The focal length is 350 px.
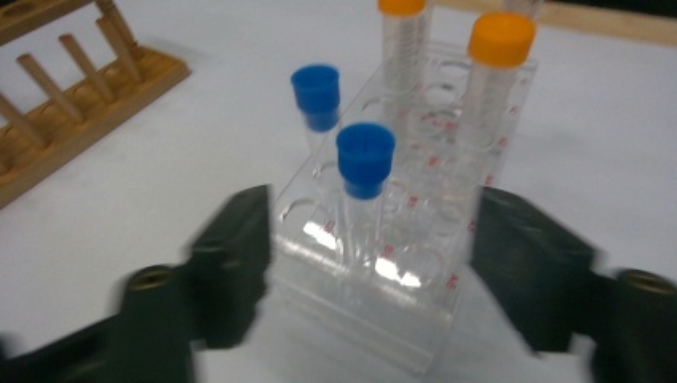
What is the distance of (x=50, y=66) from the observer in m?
0.365

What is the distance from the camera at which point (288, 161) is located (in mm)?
253

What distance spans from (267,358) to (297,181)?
0.092m

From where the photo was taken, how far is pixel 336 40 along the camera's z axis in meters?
0.354

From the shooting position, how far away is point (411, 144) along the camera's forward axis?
162mm

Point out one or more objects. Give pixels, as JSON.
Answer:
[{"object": "clear rack", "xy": [384, 264]}]

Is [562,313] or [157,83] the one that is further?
[157,83]

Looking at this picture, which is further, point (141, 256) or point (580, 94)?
point (580, 94)

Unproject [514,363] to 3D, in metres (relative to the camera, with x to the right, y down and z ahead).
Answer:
(0.083, 0.081, 0.161)

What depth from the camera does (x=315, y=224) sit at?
0.456ft

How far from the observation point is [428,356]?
14.1 centimetres

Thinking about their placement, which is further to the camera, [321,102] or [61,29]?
[61,29]

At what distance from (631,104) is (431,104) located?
0.196m

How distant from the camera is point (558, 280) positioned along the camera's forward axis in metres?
0.064

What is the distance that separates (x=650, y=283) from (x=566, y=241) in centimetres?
1.5

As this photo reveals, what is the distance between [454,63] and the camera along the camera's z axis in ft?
0.631

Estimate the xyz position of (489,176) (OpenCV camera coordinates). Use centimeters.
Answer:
(6.3, -0.6, 14.4)

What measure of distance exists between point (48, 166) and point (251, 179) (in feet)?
0.522
